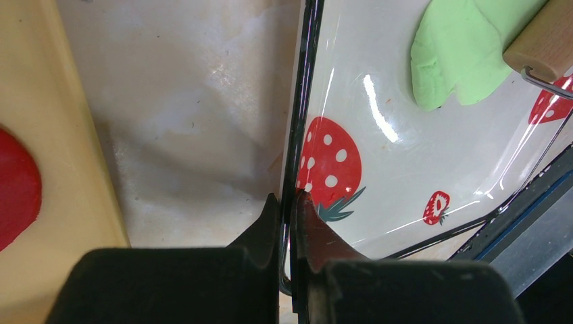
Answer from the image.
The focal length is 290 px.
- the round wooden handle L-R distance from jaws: Right: 13.3 centimeters
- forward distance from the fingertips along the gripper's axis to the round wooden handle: 6.4 centimeters
